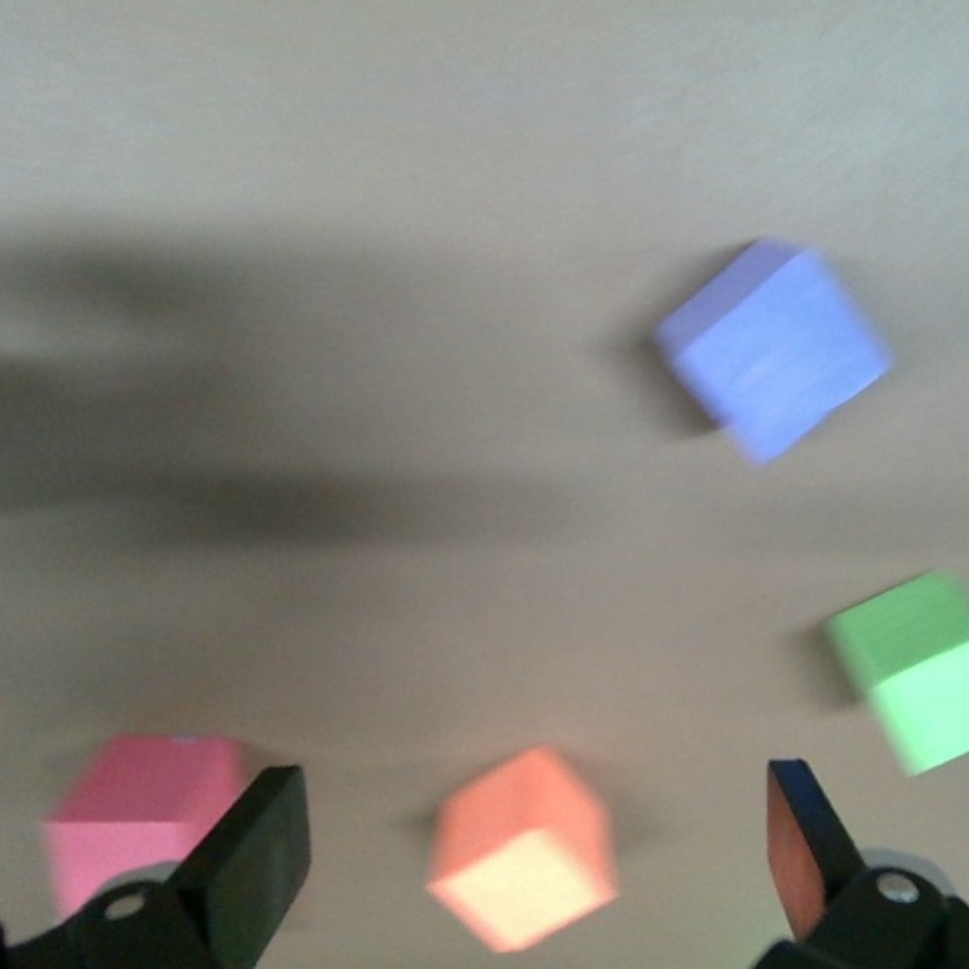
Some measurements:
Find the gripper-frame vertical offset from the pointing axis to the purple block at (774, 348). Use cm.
up: 9.6
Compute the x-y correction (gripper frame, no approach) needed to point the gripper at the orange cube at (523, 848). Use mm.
left: 20, down: 133
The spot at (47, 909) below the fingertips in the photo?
Yes.
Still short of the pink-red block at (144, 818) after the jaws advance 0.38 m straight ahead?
No.
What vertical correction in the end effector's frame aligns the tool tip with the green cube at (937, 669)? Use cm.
down: 4.1
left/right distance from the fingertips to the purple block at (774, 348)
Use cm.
right: 8.0
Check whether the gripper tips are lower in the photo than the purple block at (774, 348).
Yes.
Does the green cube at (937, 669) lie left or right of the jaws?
right
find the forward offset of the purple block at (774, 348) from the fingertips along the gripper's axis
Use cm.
13.7
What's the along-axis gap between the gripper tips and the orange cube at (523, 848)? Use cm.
18.8
